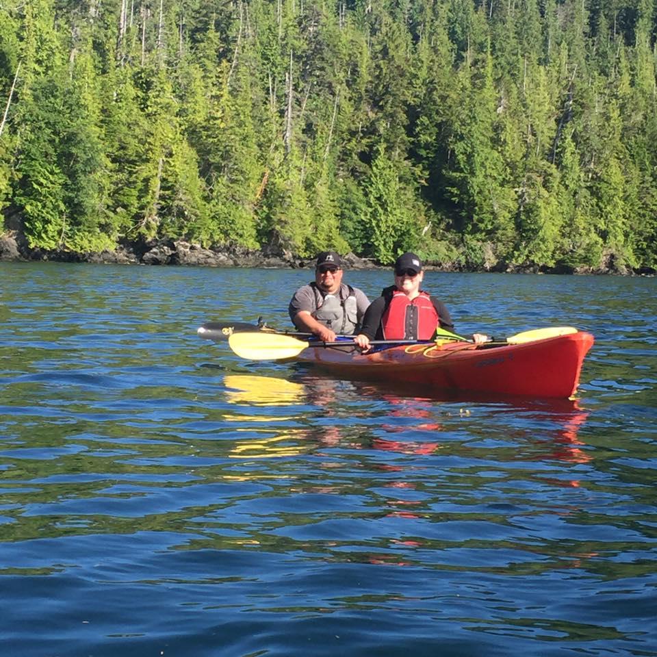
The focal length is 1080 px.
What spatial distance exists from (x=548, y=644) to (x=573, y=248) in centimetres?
7677

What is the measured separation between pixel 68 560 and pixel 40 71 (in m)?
64.3

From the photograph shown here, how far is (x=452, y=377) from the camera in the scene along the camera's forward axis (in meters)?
11.1

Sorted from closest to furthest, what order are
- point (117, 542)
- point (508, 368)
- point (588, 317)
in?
point (117, 542)
point (508, 368)
point (588, 317)

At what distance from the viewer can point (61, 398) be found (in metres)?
9.88

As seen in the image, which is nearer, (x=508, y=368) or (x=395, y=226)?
(x=508, y=368)

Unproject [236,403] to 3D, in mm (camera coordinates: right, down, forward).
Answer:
(-871, 709, 10180)

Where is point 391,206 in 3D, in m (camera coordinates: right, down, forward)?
(4.48, -8.75, 77.00)

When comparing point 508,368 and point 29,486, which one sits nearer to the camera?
point 29,486

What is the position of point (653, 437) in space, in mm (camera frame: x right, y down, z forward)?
(2624, 880, 8672)

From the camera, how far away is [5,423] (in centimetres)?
846

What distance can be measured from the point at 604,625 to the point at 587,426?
506 centimetres

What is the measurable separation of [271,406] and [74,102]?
2152 inches

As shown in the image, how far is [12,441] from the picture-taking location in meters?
7.73

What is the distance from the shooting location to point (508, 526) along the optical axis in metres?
5.66

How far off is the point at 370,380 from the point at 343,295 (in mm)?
1701

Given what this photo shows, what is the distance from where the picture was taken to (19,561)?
4.89m

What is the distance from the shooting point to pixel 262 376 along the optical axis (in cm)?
1244

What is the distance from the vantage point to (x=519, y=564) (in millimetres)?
5000

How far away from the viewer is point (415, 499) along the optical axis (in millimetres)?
6262

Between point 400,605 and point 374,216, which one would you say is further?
point 374,216

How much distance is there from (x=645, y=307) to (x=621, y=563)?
85.2 feet

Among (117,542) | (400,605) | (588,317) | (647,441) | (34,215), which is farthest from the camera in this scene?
(34,215)
